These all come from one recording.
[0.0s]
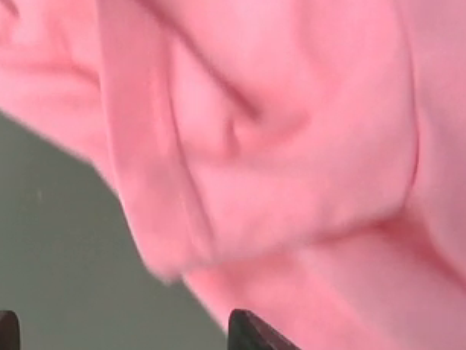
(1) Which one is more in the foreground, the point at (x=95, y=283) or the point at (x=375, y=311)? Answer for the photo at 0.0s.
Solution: the point at (x=375, y=311)
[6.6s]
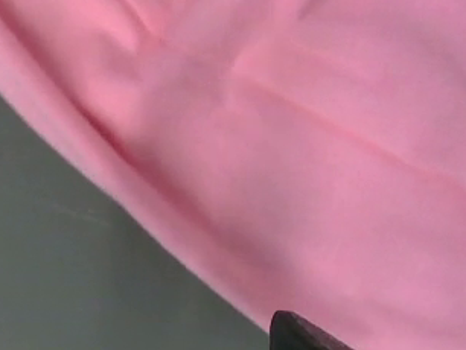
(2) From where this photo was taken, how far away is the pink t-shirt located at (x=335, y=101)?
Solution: 213 mm
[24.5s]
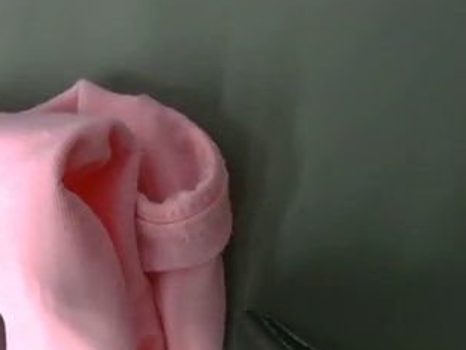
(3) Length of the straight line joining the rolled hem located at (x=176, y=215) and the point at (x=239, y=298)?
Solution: 33 mm
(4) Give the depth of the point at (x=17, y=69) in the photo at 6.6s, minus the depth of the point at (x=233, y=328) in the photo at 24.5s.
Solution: 59 mm
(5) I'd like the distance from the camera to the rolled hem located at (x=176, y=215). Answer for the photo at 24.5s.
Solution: 133 mm
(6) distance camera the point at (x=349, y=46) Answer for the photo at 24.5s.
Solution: 129 mm
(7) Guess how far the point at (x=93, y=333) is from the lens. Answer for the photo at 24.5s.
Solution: 136 mm
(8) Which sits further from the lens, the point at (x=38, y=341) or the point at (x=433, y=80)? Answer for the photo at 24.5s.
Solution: the point at (x=38, y=341)
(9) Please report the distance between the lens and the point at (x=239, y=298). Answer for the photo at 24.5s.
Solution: 152 mm
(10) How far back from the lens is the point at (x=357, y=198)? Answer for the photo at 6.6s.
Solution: 218 mm
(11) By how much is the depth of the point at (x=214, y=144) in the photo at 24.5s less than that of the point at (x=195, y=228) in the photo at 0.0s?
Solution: 63 mm
